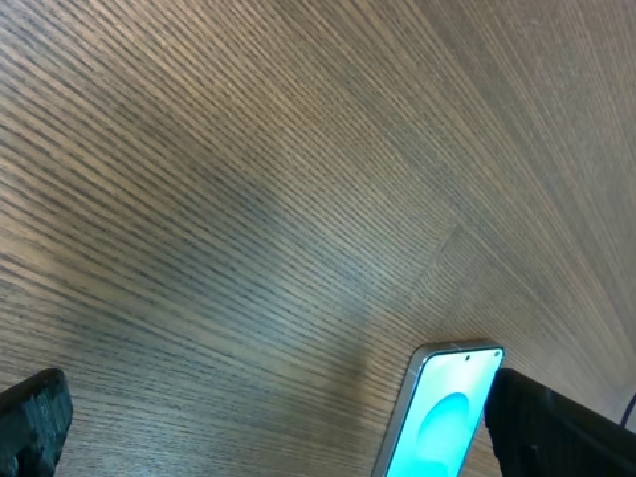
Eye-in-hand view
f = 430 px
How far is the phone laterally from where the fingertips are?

Right: 3.2 inches

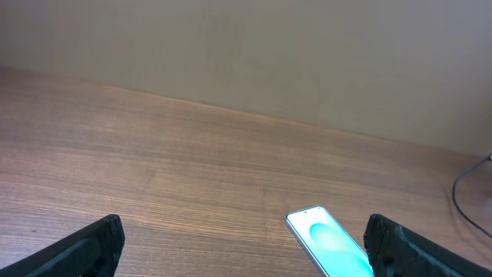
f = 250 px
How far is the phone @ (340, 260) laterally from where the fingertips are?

Right: 4.4 inches

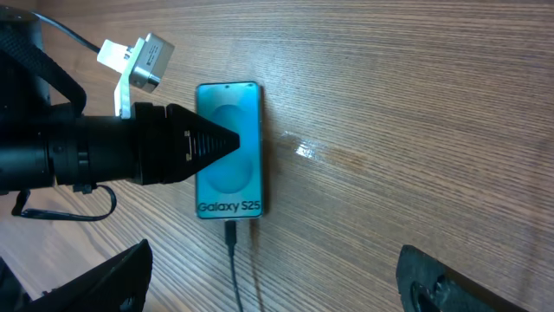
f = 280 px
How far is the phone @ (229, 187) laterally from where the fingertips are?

Left: 1.8 inches

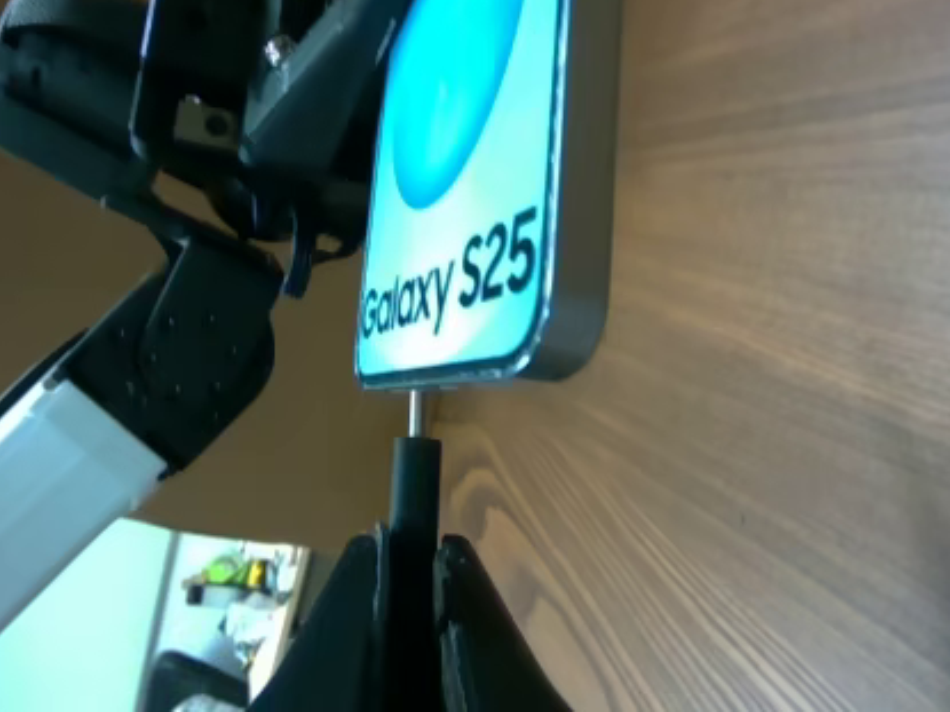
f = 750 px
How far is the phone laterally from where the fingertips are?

Right: 0.3 inches

